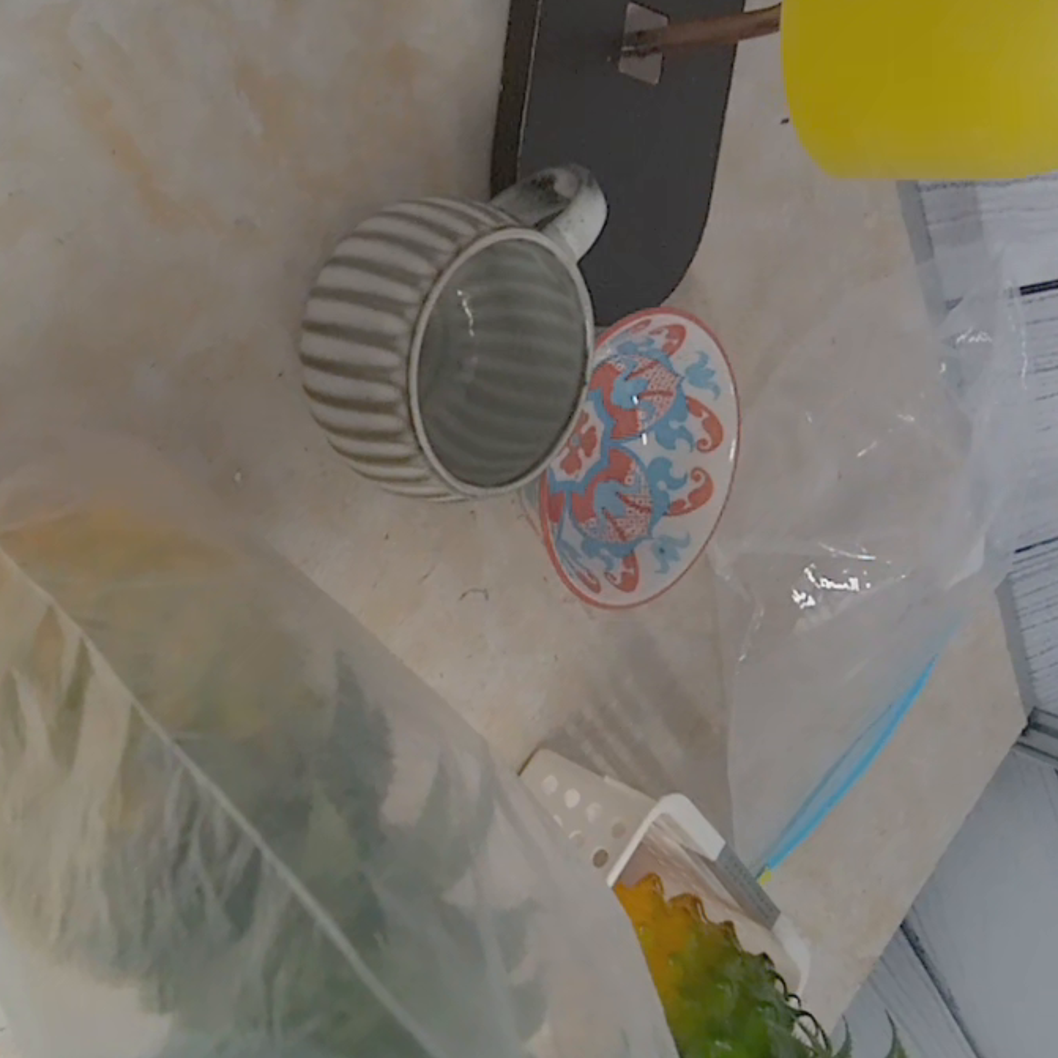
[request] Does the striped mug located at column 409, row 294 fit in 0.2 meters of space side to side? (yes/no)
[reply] yes
